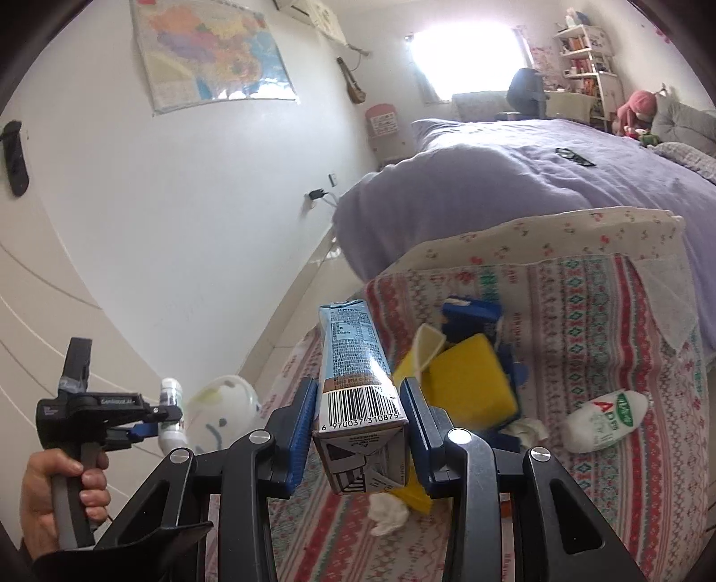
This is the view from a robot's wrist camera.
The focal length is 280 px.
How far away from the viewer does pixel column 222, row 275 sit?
approximately 769 mm
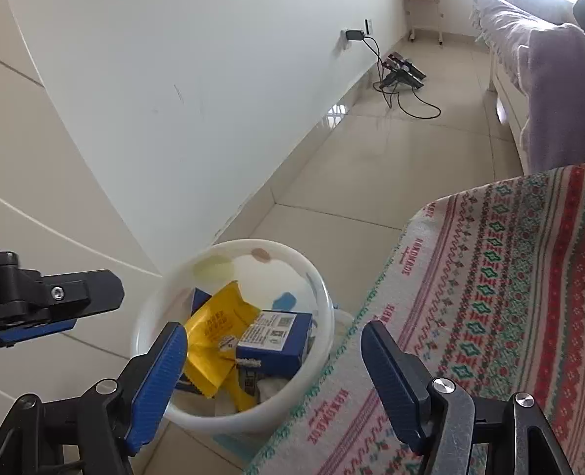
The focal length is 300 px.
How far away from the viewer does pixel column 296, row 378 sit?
approximately 187 mm
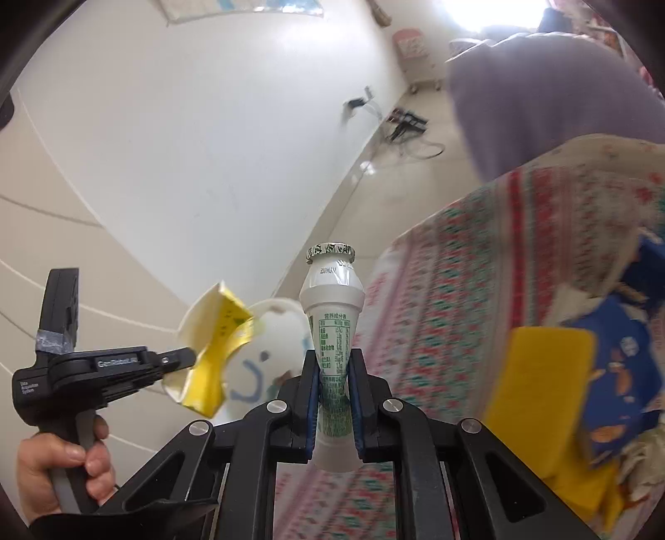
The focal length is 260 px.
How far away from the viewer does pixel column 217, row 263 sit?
approximately 514 mm
